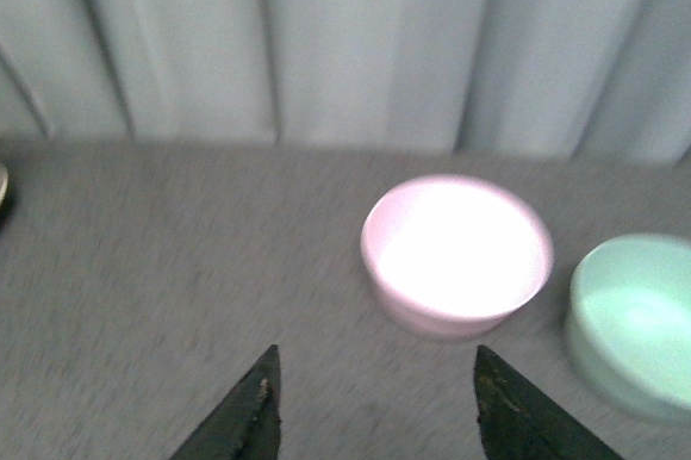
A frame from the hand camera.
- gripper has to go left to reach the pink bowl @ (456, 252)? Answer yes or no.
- No.
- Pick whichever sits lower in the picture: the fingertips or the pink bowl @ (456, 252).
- The fingertips.
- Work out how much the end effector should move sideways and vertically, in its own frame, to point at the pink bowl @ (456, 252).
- 8.8 centimetres right / 11.1 centimetres down.
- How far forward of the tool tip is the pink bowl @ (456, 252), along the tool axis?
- Approx. 23.6 centimetres.
